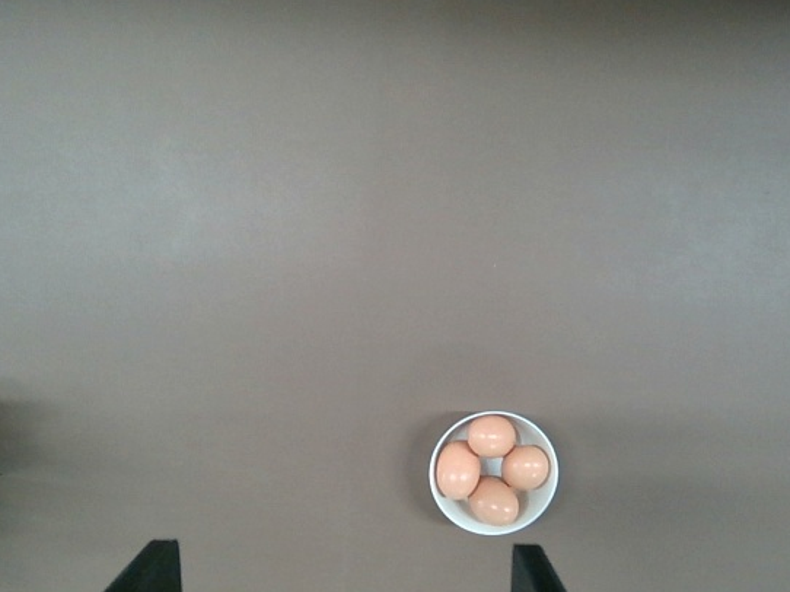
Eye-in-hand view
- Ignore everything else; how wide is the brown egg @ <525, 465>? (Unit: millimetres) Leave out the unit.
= 43
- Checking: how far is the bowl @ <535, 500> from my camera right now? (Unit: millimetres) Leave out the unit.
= 533
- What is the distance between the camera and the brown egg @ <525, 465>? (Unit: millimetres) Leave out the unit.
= 519
